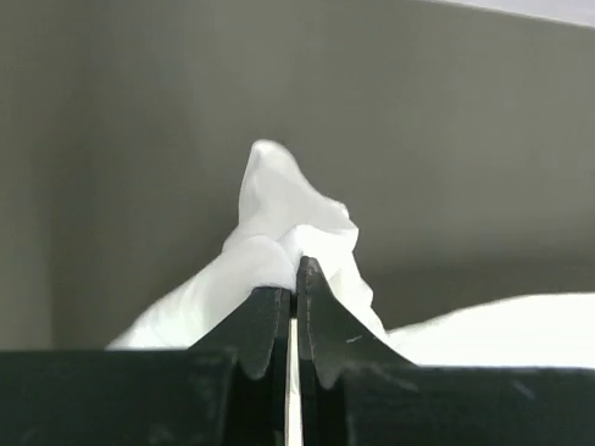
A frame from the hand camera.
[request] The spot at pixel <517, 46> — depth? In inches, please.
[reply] 16.2
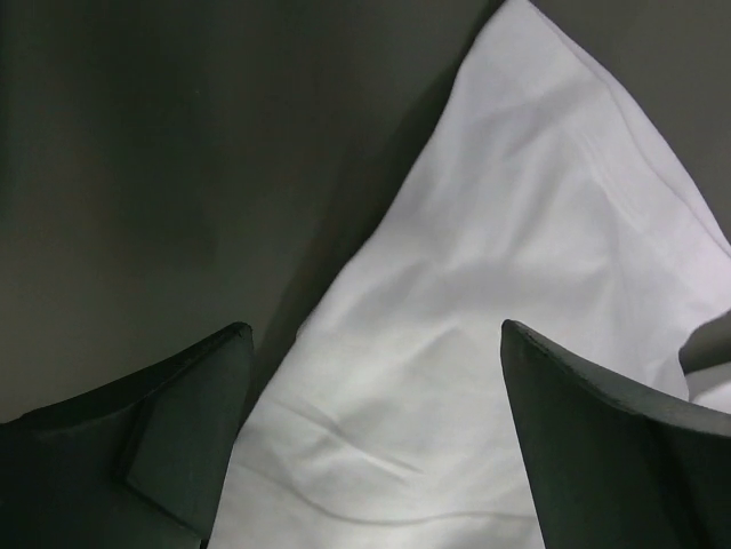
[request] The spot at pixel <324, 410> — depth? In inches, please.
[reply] 7.3
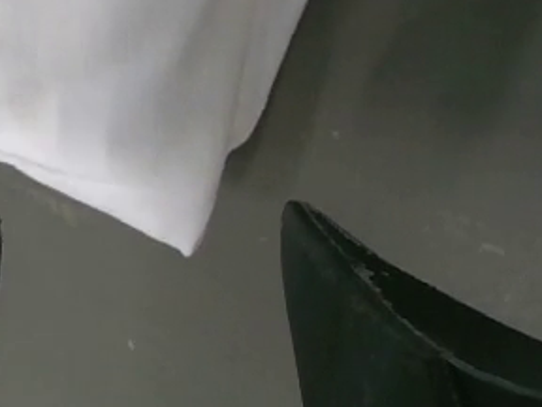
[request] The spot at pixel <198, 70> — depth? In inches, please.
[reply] 5.9
